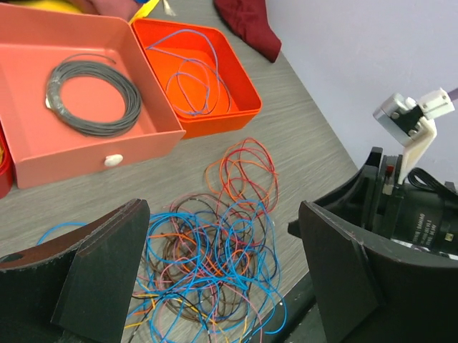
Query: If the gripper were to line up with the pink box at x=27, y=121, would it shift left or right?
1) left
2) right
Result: 1
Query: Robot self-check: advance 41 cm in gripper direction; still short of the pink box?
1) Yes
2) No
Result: 2
